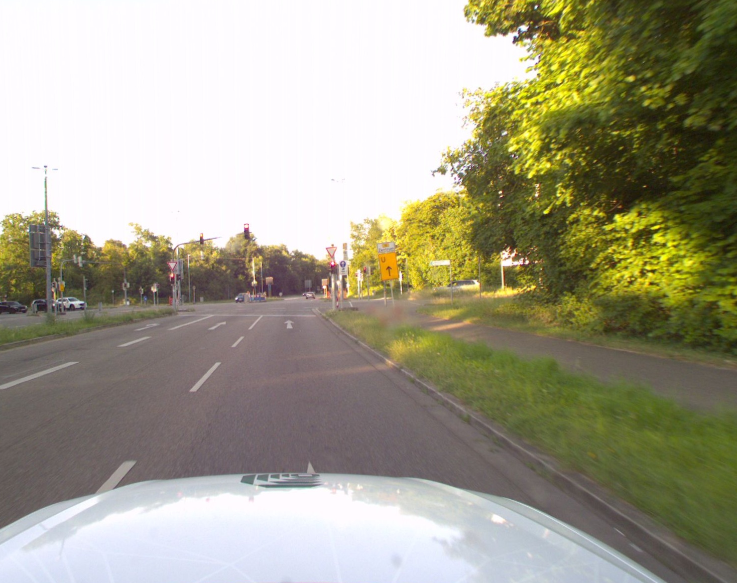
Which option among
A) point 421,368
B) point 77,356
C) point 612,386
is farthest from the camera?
point 77,356

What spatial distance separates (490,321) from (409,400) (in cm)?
1098

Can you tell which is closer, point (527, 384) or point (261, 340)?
point (527, 384)

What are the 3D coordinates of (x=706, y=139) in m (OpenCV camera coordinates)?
(6.39, -2.92, 10.94)

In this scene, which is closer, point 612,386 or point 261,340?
point 612,386

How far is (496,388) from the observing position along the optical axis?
6116 mm

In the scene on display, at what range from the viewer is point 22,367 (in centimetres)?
900

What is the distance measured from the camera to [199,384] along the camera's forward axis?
7.52 metres

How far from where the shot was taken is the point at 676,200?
10120 millimetres

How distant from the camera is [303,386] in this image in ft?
24.5

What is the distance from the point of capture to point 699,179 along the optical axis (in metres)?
9.86

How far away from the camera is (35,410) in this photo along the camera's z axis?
5597mm

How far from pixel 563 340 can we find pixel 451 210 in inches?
2542

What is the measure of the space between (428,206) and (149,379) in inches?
2893

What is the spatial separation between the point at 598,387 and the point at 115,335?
15344mm

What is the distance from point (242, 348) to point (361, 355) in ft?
11.1

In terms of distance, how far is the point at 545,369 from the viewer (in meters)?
7.47

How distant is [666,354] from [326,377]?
580 cm

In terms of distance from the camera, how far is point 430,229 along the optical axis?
76.6m

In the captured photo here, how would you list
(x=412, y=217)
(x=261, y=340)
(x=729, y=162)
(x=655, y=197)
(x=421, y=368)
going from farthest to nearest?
(x=412, y=217) > (x=261, y=340) > (x=655, y=197) > (x=729, y=162) > (x=421, y=368)

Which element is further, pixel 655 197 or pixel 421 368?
pixel 655 197

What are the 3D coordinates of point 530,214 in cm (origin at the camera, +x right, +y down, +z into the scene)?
(451, -222, 1533)

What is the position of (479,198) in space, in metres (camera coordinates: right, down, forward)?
(3.68, -3.23, 18.17)
